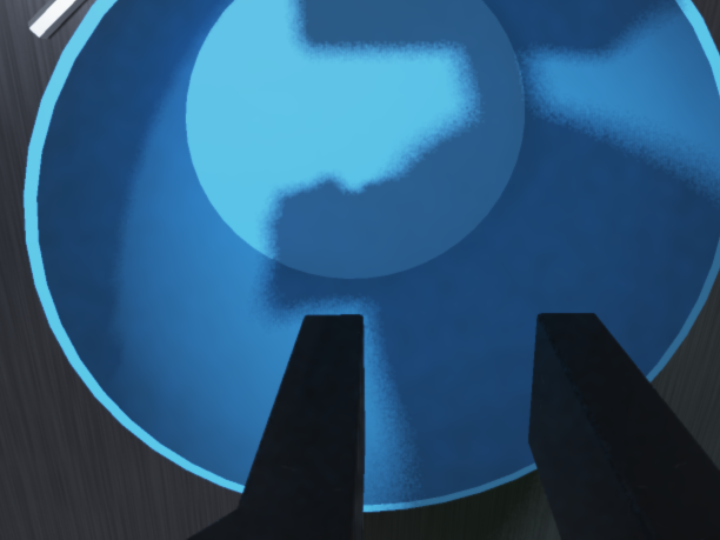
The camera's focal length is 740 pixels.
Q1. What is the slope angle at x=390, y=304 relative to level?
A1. approximately 70°

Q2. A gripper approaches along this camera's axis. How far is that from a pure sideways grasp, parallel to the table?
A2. approximately 61°

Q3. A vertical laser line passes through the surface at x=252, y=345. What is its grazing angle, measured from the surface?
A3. approximately 15°

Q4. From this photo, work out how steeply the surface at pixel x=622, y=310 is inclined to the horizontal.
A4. approximately 83°

